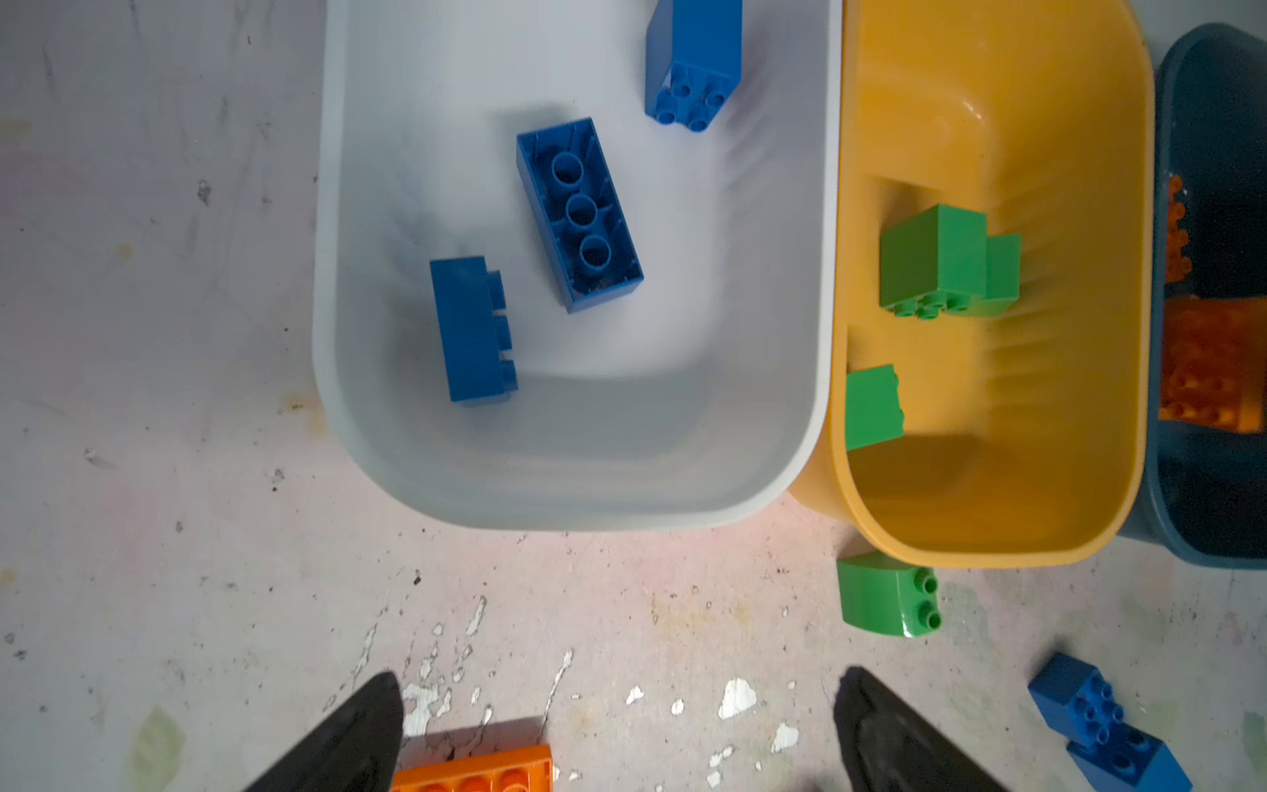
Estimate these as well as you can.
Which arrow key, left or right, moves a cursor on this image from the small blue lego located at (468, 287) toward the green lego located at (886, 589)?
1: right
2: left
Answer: 1
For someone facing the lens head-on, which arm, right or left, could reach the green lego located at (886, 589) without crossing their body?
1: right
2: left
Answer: 2
